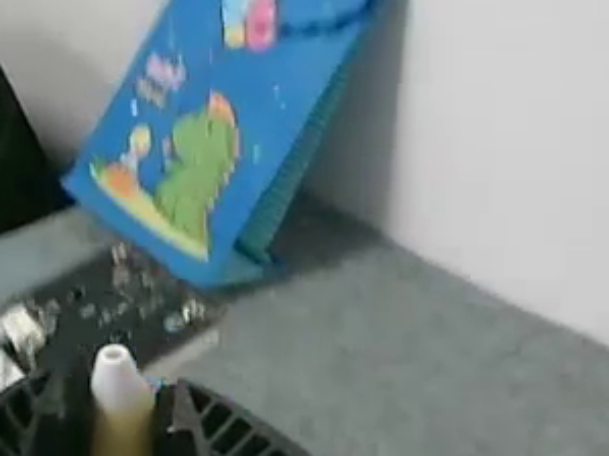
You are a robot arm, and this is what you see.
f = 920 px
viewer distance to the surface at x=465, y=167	64 centimetres.
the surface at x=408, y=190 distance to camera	68 centimetres.
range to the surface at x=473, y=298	66 centimetres.
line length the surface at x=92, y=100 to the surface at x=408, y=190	48 centimetres.
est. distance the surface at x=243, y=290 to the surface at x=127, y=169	15 centimetres.
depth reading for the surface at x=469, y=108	61 centimetres.
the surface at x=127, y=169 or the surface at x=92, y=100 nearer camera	The surface at x=127, y=169.
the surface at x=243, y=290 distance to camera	66 centimetres.
